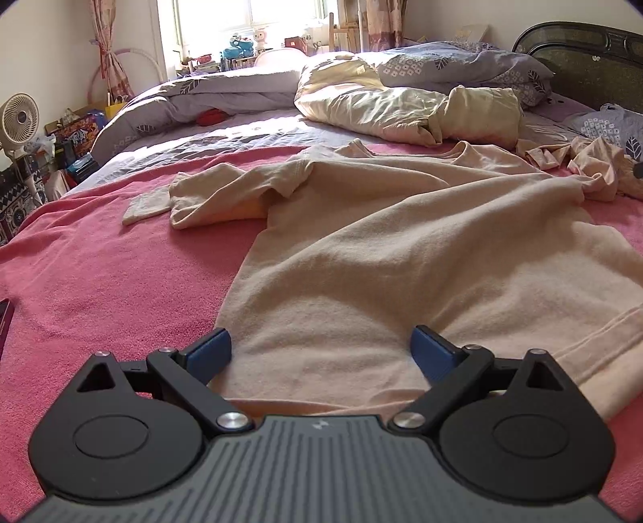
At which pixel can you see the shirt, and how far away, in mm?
[402, 250], 188 mm

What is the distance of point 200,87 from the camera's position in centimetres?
83.7

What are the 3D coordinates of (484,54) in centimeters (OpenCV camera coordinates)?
(66.4, -85.2, 87.6)

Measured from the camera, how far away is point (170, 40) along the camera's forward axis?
73.67 inches

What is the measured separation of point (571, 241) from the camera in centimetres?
18.7

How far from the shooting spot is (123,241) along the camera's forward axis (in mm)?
259

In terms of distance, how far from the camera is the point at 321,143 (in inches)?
20.39

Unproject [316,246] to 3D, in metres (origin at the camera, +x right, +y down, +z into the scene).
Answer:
(-0.004, -0.011, 0.205)

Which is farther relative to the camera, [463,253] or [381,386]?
[463,253]

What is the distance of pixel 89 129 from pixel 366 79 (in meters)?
1.731

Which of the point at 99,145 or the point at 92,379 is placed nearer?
the point at 92,379

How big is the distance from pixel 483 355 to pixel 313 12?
10.552ft

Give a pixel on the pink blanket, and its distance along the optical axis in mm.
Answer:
(101,282), 204 mm

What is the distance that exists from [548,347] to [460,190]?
6.78 inches

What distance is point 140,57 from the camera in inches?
63.80

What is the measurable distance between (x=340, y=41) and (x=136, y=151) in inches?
79.42

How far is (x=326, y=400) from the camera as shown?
11.7cm

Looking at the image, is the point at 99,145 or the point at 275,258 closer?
the point at 275,258

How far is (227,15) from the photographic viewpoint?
2.110 meters
